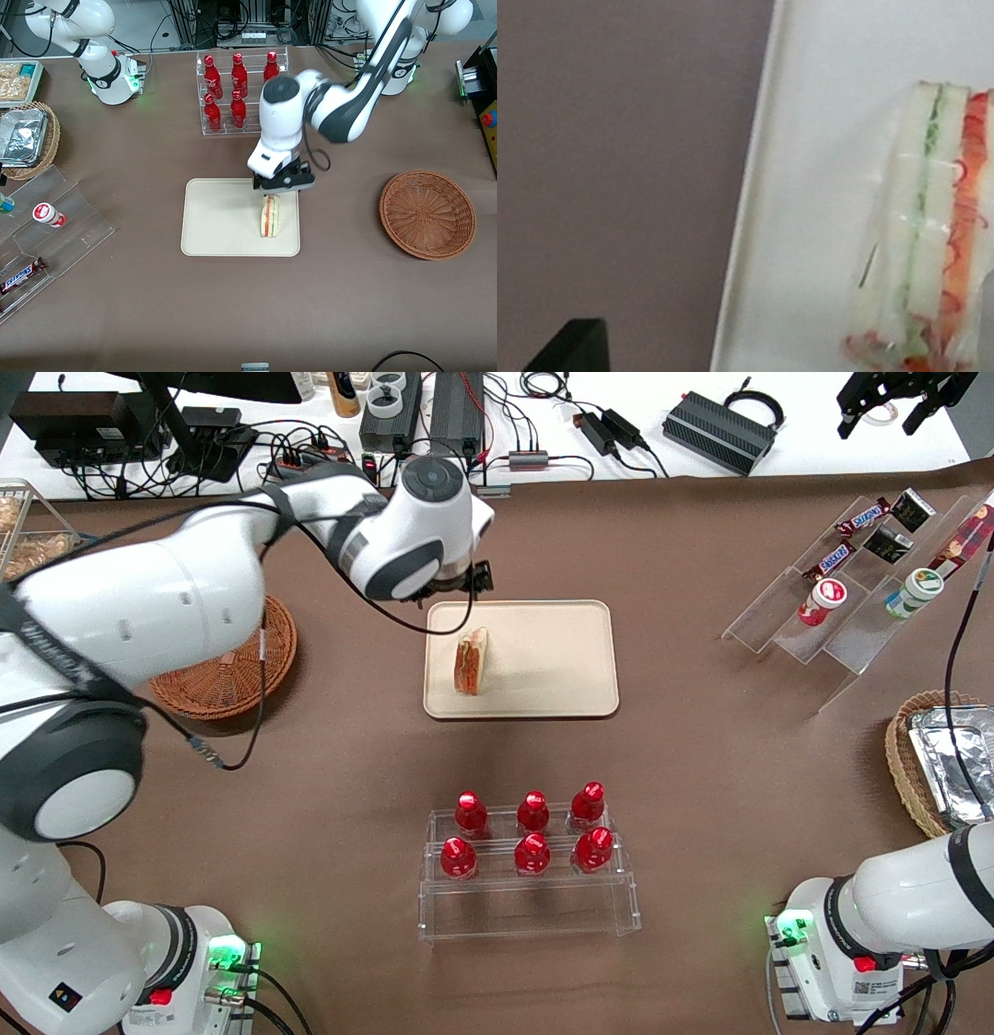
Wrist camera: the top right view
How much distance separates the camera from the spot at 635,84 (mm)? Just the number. 389
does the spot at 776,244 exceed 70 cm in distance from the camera no
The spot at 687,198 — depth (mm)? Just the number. 387
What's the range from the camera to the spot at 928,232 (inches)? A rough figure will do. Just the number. 12
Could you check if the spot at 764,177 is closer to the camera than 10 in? no
